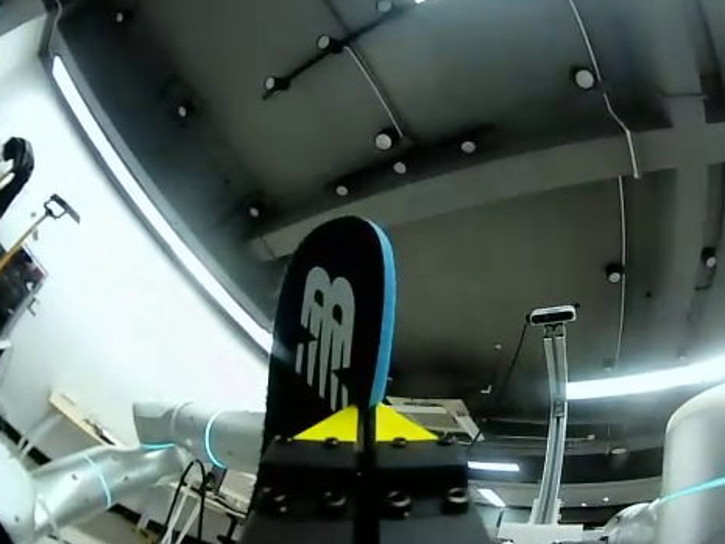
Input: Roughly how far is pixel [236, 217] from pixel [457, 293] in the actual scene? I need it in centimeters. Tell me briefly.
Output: The actual distance between pixel [236, 217] and pixel [457, 293] is close to 226cm.
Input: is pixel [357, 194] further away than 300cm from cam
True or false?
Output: false
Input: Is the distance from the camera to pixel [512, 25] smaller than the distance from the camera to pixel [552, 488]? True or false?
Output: false
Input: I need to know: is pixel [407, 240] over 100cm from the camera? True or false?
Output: true
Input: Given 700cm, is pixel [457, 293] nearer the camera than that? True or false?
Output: true
